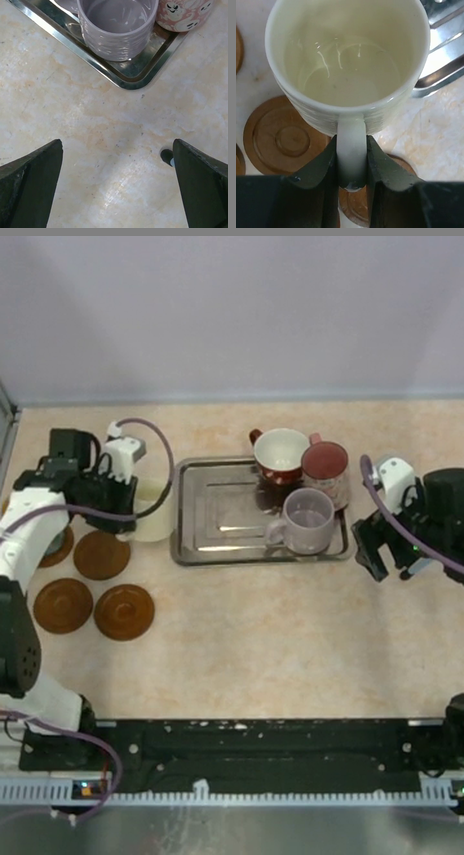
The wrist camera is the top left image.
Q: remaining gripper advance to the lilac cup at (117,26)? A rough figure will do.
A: ~0.22 m
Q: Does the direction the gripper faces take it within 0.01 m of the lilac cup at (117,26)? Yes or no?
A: no
